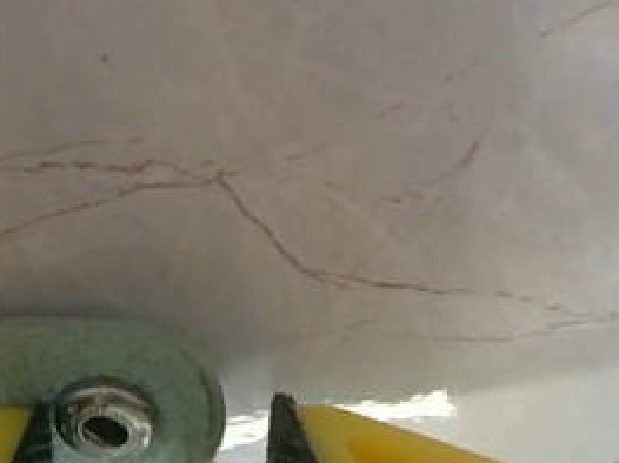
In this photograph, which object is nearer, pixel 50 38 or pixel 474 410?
pixel 50 38

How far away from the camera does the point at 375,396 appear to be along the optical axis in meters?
0.105

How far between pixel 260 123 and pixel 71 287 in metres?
0.024

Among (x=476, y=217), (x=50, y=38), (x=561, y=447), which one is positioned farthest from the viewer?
(x=561, y=447)

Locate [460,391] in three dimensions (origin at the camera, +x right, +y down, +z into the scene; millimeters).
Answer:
(16, 17, 108)

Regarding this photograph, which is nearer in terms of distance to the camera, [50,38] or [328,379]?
[50,38]

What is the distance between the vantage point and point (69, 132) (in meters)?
0.078

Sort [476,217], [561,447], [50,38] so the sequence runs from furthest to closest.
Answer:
[561,447]
[476,217]
[50,38]

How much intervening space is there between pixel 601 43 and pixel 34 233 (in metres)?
0.054

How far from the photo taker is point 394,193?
91 millimetres

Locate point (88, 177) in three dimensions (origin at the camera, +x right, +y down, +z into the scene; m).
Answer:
(-0.020, -0.005, 0.081)

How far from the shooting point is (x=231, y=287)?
0.092 meters

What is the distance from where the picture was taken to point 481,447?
11.4 centimetres

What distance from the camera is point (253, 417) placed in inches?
4.04

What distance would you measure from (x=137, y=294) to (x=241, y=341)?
13mm

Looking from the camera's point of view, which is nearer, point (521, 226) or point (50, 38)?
point (50, 38)

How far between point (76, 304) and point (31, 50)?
0.088 feet

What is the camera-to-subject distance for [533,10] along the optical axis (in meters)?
0.084

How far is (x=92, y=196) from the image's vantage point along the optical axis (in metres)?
0.082

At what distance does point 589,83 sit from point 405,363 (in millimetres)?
35

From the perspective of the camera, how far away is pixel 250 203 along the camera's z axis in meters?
0.087

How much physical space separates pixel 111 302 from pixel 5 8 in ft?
0.103

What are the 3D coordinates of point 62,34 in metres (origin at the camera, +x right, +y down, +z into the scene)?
(-0.020, -0.016, 0.073)
